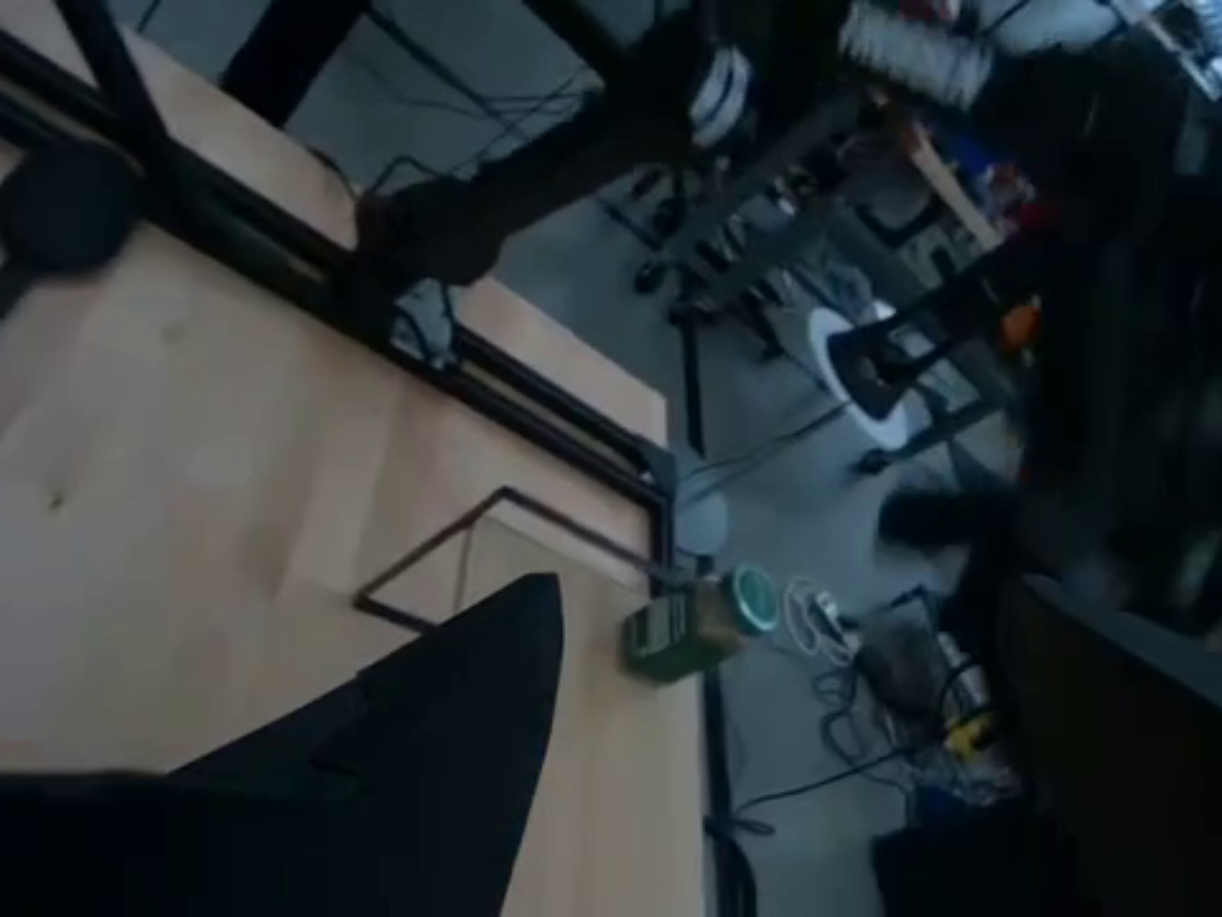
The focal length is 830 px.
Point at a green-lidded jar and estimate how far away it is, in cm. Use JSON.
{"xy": [691, 627], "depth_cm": 50.8}
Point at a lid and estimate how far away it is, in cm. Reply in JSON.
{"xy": [749, 587], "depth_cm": 50.6}
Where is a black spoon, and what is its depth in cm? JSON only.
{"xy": [64, 215], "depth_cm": 53.7}
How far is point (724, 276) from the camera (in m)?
2.732
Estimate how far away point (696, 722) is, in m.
0.575
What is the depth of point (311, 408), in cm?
64.1
